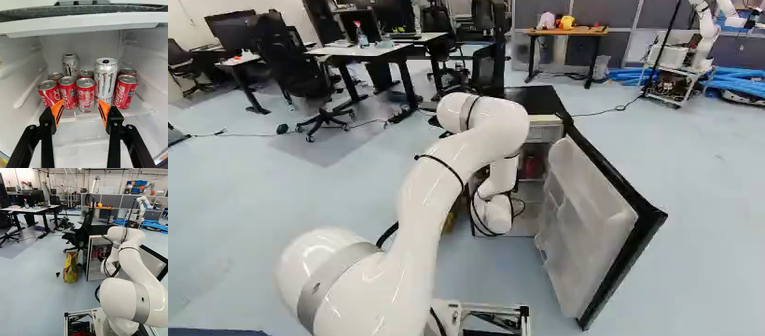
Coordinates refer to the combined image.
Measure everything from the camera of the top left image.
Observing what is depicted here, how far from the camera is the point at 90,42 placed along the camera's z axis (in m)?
0.426

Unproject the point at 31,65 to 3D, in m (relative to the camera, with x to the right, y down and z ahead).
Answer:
(-0.183, -0.063, 0.283)

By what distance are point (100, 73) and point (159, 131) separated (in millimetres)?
255

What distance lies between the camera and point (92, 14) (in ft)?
0.443

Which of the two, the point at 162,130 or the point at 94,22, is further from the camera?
the point at 162,130

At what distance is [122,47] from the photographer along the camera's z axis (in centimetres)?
42.9

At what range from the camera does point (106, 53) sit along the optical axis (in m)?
0.459

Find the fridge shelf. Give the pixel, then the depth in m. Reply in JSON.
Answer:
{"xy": [141, 109], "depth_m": 0.273}

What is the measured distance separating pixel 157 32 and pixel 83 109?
305 millimetres

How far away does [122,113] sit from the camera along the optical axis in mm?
258

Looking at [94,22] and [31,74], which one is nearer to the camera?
[94,22]

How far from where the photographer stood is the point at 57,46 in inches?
16.21

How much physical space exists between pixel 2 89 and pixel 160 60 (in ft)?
1.306

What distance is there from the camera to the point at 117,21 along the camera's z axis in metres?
0.144

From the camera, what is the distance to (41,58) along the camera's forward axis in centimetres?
37.8

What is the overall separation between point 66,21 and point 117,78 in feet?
0.648

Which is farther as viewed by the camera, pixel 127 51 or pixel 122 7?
pixel 127 51

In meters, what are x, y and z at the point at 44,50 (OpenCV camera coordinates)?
(-0.193, -0.163, 0.405)
